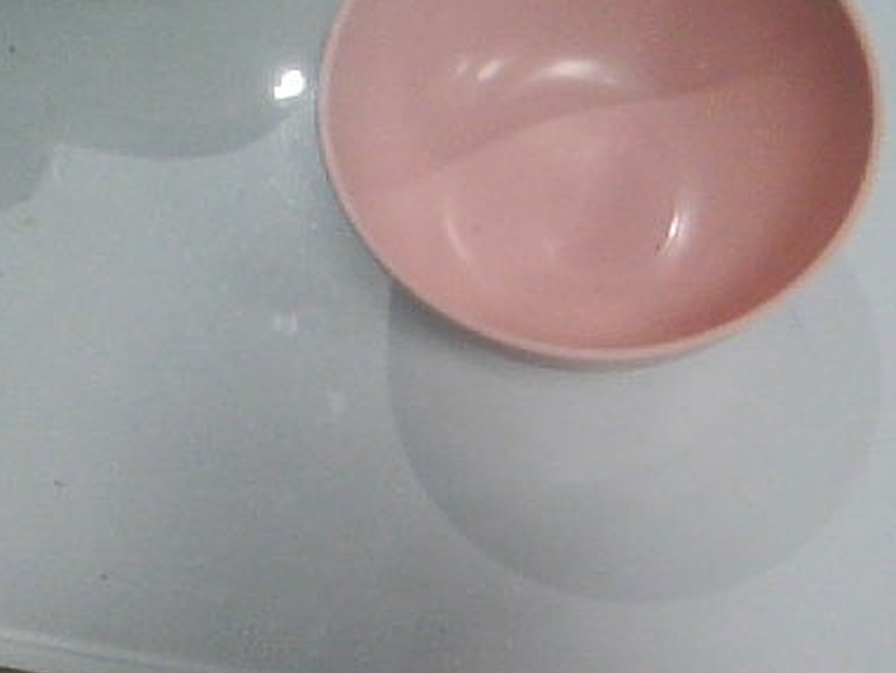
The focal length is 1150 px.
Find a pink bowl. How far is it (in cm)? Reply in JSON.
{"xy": [599, 141], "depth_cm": 32.8}
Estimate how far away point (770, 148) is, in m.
0.305
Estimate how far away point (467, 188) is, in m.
0.323
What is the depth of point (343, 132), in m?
0.291
